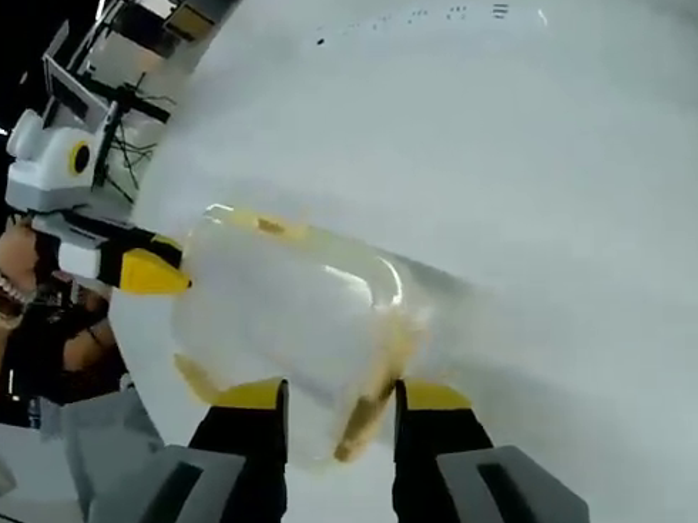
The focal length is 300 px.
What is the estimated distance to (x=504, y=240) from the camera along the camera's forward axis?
0.511 ft

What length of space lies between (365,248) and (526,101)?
0.153 meters

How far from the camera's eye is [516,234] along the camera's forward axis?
152mm

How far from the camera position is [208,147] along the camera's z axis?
1.256ft

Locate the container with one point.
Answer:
[288,308]

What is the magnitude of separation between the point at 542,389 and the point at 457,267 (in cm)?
8.8

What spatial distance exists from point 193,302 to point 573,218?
262 millimetres

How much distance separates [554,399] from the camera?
12.2 cm

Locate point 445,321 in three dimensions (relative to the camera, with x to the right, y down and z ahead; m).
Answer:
(0.056, 0.035, 0.167)

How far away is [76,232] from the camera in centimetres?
15.8

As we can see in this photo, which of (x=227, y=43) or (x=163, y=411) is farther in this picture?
(x=227, y=43)

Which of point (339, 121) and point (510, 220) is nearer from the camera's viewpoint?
point (510, 220)

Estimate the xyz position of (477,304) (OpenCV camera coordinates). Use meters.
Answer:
(0.073, 0.024, 0.158)

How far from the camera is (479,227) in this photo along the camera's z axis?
166 mm

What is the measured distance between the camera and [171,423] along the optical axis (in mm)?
314

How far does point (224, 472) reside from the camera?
0.055 meters

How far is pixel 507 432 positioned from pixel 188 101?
2.383ft

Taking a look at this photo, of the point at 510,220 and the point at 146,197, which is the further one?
the point at 146,197
